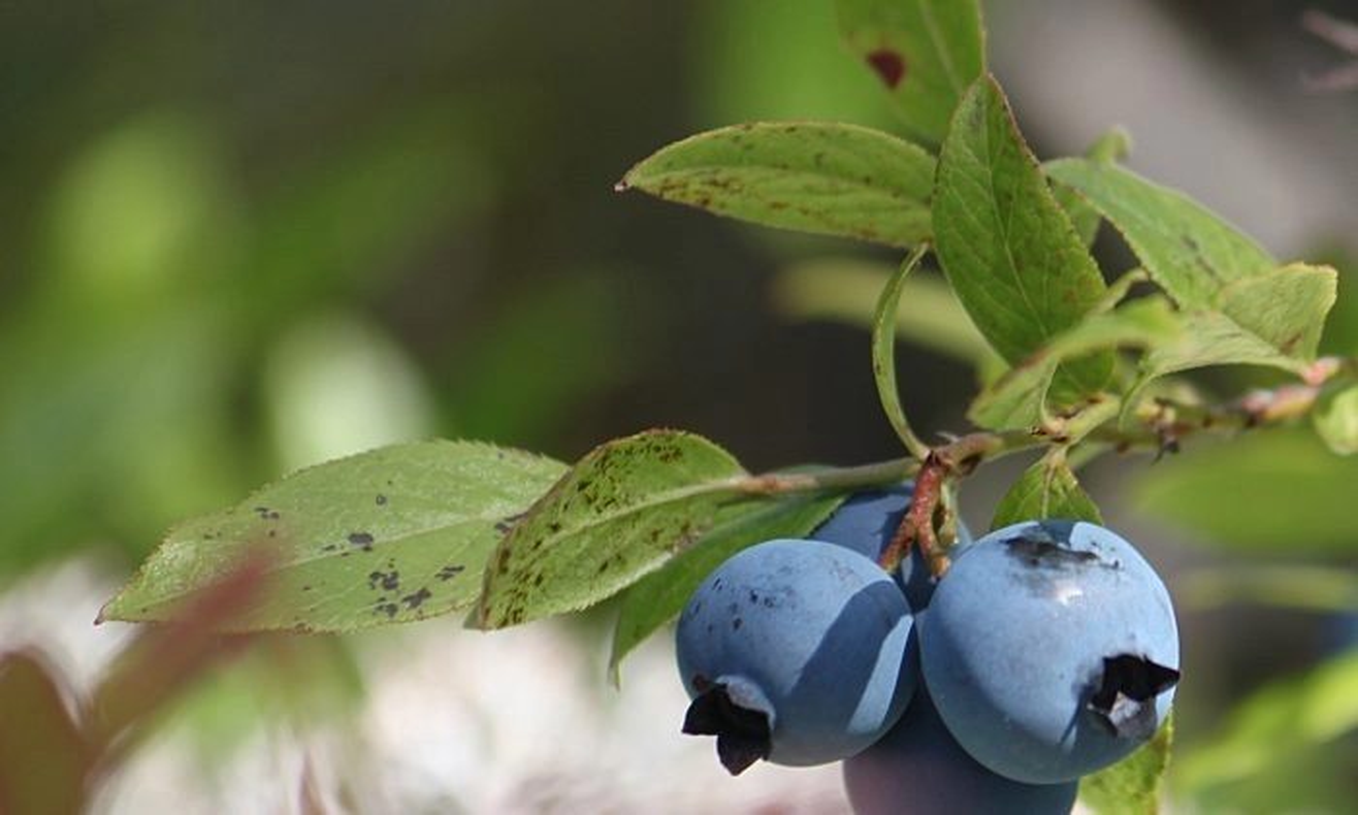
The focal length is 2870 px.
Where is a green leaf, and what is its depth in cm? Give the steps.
Pixel: (352, 538)
Edges: (103, 612), (565, 468)
Size in pixels = √((565 − 103)² + (612 − 468)²) = 484 px
Actual size ≈ 1.8 cm
Distance from the camera = focal length × actual size ÷ size in pixels = 2870 × 1.8 ÷ 484 = 10.7 cm
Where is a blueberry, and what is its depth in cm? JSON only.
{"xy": [1050, 651], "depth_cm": 10.2}
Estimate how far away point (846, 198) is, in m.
0.120
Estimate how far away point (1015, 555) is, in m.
0.103
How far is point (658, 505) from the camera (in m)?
0.112
